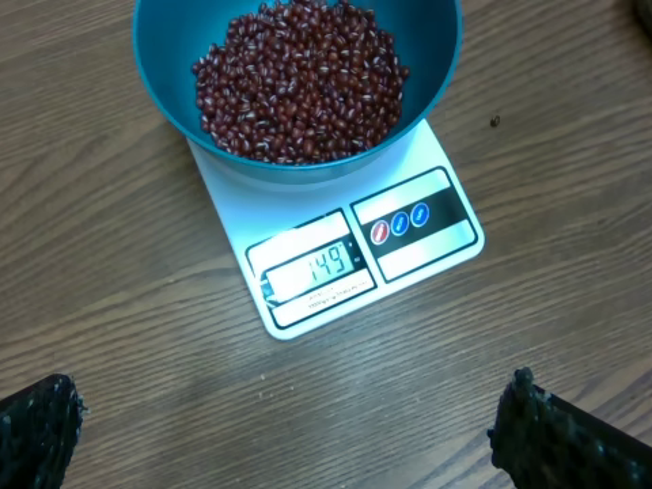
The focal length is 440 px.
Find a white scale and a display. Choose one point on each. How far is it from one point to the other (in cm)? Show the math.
White scale: pixel (340, 239), depth ≈ 28.1 cm
Display: pixel (315, 269), depth ≈ 27.9 cm
Gap across the image ≈ 2.4 cm
Depth gap = 28.1 - 27.9 = 0.2 cm
Total distance = sqrt(gap across the image^2 + depth gap^2) = sqrt(2.4^2 + 0.2^2) = 2.4 cm
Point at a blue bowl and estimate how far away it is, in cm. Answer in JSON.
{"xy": [179, 26], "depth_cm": 25.9}
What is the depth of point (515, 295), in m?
0.289
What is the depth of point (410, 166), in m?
0.289
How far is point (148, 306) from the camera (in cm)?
29.2
